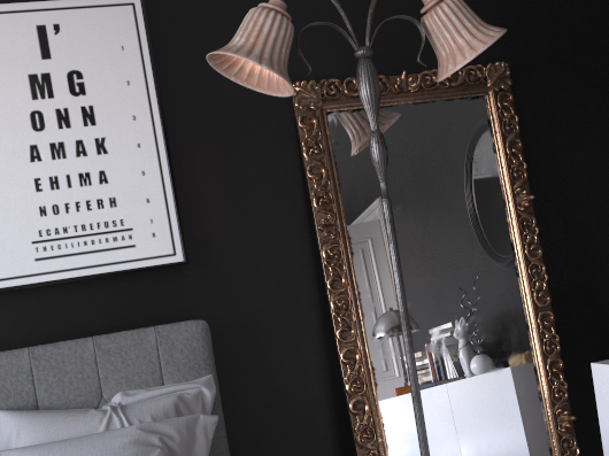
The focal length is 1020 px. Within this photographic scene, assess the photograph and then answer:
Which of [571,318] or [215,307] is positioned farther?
[571,318]

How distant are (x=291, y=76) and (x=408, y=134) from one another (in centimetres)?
55

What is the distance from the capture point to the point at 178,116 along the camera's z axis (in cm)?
418

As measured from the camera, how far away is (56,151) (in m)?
4.01

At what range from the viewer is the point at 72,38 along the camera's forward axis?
4.06m

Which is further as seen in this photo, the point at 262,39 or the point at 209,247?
the point at 209,247

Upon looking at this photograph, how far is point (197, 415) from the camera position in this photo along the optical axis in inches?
144

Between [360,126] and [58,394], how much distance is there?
162 centimetres

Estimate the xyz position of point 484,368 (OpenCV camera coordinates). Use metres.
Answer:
(0.77, 0.60, 4.27)

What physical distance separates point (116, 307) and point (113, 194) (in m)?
0.44

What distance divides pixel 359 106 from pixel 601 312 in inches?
57.7

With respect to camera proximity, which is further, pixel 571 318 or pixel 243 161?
pixel 571 318

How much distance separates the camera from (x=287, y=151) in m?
4.28

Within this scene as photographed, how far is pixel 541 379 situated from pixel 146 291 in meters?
1.71

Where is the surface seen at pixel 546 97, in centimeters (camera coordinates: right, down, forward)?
(109, -59, 457)

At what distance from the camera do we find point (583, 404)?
14.8ft

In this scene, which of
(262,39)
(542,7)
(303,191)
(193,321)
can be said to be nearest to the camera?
(262,39)

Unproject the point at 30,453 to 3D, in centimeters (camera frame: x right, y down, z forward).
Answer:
(-90, 74, 340)

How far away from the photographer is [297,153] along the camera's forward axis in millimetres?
4282

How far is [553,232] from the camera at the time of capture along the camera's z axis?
14.9ft

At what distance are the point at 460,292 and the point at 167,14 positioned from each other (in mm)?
1643

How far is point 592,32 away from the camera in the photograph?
4.65m

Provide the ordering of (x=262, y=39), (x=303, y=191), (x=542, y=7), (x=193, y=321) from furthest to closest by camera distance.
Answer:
(x=542, y=7), (x=303, y=191), (x=193, y=321), (x=262, y=39)
